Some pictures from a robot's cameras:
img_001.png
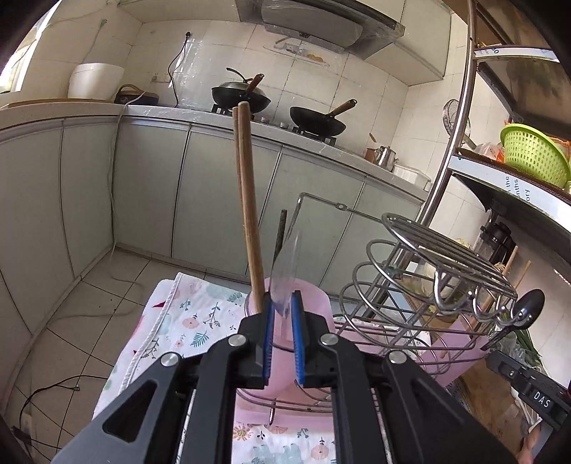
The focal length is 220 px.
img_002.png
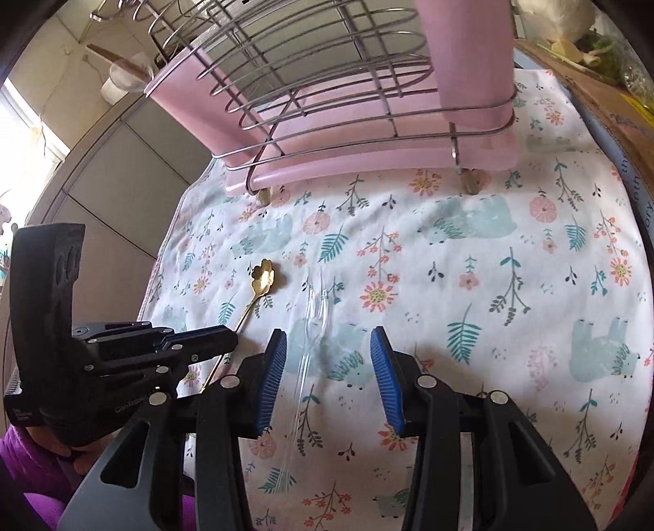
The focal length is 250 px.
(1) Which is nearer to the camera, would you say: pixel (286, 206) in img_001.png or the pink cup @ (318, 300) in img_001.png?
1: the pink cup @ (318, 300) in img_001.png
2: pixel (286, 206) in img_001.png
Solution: 1
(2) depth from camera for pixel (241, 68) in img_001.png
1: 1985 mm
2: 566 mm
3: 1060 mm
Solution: 3
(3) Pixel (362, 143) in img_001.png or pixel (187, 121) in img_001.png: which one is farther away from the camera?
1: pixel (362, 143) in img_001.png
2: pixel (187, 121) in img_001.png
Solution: 1
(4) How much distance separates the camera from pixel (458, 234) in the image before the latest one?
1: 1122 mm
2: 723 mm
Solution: 2
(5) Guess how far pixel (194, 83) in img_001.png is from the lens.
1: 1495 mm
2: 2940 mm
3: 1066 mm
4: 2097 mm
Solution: 3
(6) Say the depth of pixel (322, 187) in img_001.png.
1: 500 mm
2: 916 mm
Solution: 2
